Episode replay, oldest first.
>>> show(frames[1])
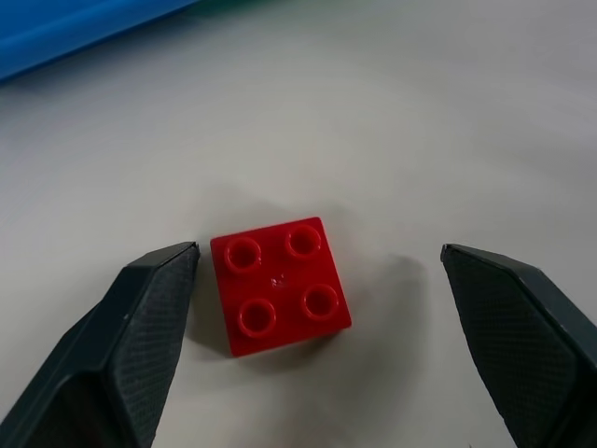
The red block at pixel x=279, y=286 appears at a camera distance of 9.9 cm.
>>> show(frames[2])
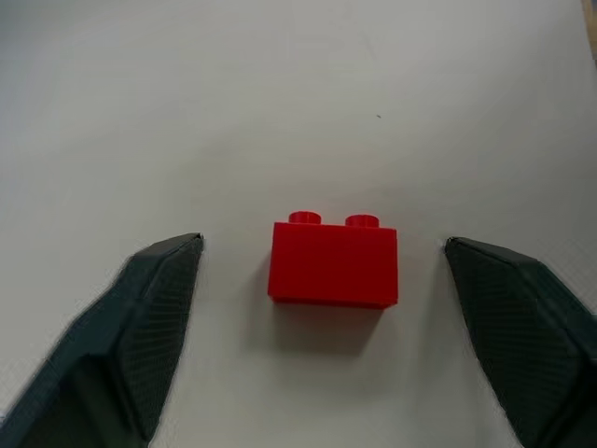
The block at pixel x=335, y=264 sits 8.4 cm from the camera.
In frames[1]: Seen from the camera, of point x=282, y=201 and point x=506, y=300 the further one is point x=282, y=201.
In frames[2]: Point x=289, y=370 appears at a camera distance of 9.4 cm.
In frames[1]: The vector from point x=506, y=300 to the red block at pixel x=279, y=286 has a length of 5.3 cm.
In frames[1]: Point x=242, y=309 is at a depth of 9.4 cm.
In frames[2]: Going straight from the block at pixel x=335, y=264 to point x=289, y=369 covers 3.1 cm.
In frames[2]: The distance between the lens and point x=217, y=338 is 9.6 cm.
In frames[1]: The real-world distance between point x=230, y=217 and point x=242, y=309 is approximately 3.5 cm.
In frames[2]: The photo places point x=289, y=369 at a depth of 9.4 cm.
